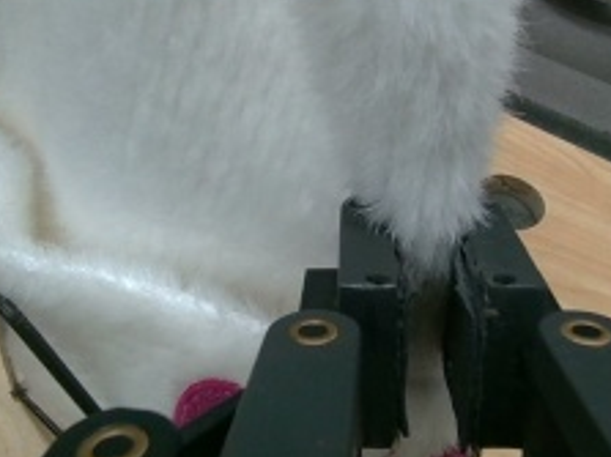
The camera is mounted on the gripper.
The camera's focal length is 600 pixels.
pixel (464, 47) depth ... 8.0 centimeters
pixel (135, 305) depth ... 13.6 centimeters
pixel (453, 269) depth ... 9.1 centimeters
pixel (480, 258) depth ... 8.3 centimeters
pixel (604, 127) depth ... 131.8 centimeters
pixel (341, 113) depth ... 9.4 centimeters
